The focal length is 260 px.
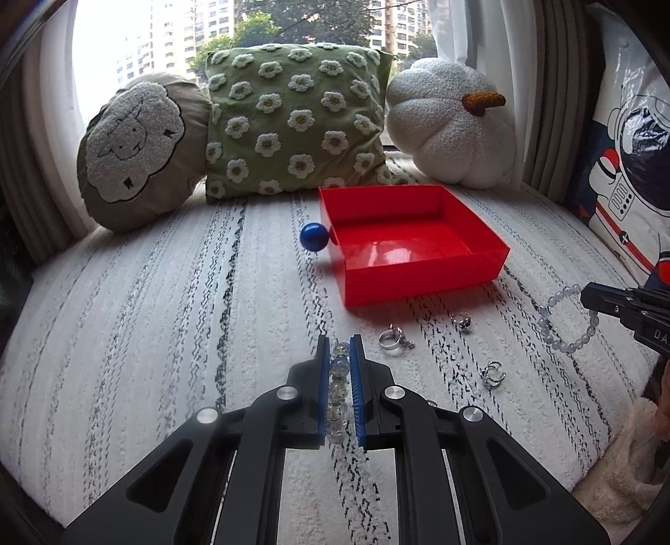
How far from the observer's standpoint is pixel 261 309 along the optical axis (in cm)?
25.8

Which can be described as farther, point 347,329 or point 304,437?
point 347,329

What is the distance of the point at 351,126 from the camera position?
16.01 inches

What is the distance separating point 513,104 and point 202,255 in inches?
27.73

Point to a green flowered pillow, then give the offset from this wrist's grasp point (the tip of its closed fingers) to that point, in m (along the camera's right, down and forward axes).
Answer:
[292,125], offset (-0.071, -0.300, 0.257)

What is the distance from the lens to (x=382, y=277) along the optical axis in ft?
0.769

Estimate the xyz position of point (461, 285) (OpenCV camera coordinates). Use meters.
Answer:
(0.145, 0.008, 0.268)

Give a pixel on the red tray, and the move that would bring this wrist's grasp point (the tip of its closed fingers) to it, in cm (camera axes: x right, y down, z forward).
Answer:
(423, 275), offset (8.8, -3.8, 11.1)

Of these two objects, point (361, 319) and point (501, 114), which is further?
point (501, 114)

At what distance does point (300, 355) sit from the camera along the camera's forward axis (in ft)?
0.717

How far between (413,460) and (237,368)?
0.630ft

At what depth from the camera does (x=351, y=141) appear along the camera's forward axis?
1.364ft

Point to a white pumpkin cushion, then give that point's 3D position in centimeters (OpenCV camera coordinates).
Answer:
(448, 125), at (23.1, -30.8, 41.5)

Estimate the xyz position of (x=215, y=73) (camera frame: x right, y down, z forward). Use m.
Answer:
(-0.251, -0.431, 0.370)

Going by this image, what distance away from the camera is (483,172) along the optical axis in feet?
1.471

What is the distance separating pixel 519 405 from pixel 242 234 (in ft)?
1.329

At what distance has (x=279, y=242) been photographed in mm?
346

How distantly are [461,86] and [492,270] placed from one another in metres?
0.428

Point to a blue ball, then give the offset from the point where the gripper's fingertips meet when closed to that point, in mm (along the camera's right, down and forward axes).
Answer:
(314, 236), offset (-21, -81, 153)

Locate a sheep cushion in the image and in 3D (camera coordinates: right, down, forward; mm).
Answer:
(134, 151), at (-372, -236, 327)

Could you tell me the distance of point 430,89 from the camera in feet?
1.330

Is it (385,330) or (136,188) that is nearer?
(385,330)
